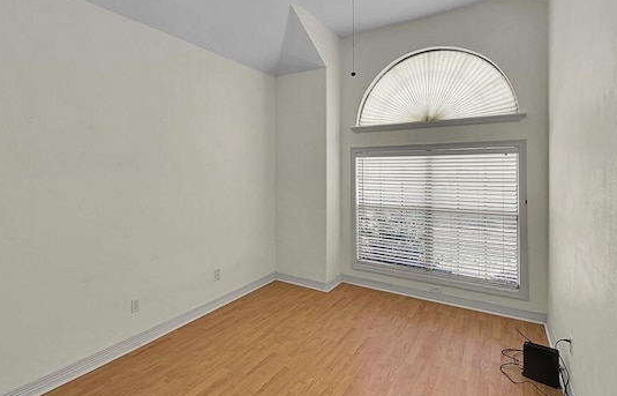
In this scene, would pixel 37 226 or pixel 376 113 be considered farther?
pixel 376 113

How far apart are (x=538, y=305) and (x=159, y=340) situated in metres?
3.61

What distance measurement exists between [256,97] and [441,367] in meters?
3.39

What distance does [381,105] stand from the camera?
4068mm

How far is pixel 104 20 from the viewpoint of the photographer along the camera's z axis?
241 cm

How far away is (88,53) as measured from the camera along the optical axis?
234 centimetres

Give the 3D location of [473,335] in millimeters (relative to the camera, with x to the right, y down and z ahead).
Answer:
(1497, 1243, 3063)

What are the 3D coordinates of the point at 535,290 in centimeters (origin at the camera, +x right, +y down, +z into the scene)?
(222, 90, 330)

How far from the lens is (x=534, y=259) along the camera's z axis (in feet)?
10.8

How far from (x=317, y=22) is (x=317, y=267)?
297cm

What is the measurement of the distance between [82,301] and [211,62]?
250 centimetres

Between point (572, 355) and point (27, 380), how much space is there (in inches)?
136

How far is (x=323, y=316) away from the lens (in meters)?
3.41

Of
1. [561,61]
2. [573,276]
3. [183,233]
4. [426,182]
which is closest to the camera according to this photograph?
[573,276]

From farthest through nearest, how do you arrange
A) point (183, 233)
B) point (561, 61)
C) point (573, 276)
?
1. point (183, 233)
2. point (561, 61)
3. point (573, 276)

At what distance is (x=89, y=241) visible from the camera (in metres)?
2.41

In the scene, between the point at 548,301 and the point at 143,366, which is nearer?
the point at 143,366

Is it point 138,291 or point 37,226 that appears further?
point 138,291

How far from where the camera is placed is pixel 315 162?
4.08m

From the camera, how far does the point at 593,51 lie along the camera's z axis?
1561 mm

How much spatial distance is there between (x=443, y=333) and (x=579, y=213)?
1.71m

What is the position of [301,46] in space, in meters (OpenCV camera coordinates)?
(-0.08, -1.77, 3.74)

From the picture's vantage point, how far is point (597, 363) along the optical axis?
59.8 inches
